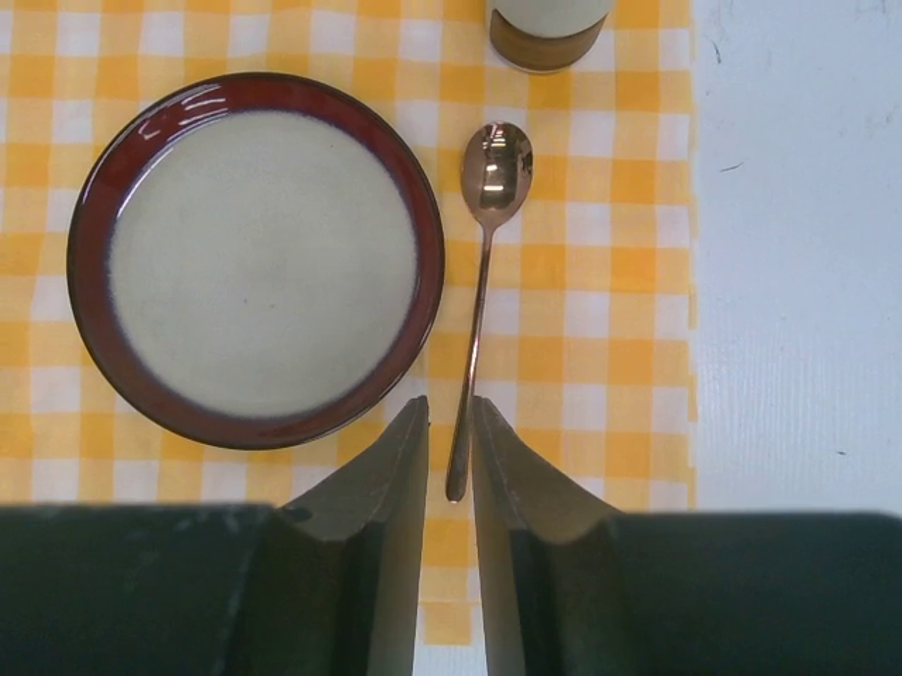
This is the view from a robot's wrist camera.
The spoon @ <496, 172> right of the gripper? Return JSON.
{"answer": true}

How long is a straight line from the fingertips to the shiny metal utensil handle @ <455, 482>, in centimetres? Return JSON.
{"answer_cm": 16.6}

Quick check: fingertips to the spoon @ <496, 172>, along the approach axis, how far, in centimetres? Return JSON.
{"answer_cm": 17.4}

